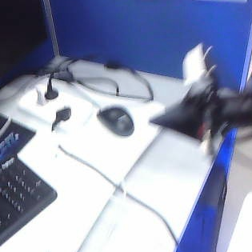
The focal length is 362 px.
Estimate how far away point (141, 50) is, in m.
1.024
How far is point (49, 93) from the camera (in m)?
0.875
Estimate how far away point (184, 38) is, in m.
0.936
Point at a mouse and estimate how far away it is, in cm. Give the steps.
Location: (116, 119)
Edges: (108, 128), (126, 111)
Apparent size = sqrt((126 - 108)^2 + (128 - 111)^2) = 25 px
Real size ≈ 5.7 cm
Depth = focal length * real size / apparent size = 362 * 5.7 / 25 = 82.5 cm
